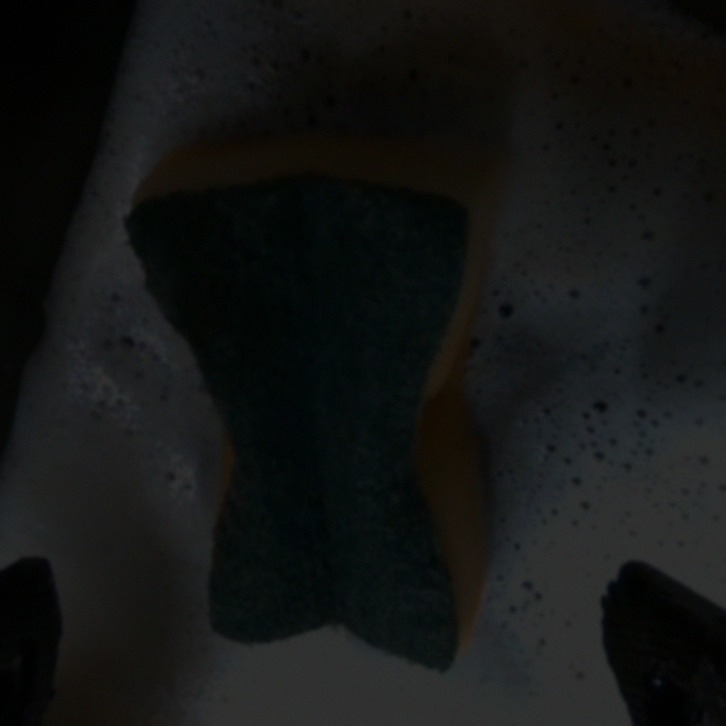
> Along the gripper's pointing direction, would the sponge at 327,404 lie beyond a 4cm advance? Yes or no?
no
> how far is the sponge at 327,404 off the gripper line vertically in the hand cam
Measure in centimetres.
up 2.2
